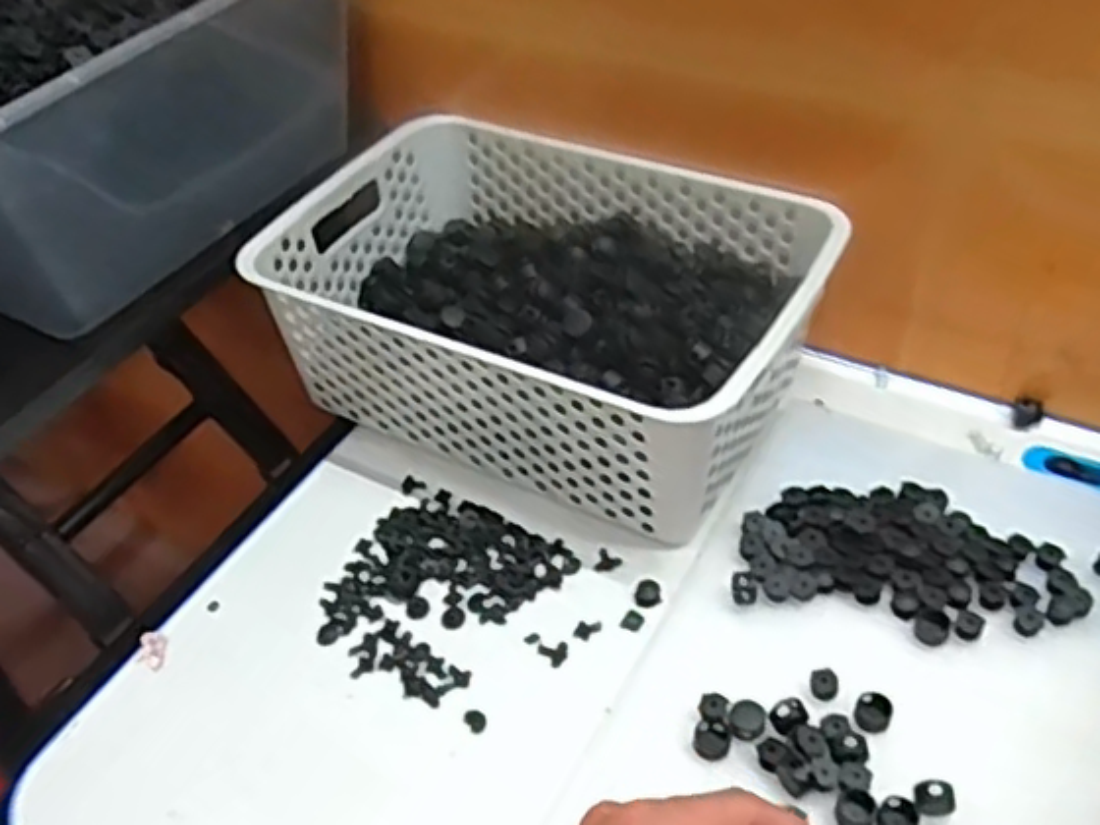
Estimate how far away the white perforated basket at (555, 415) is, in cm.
65.7
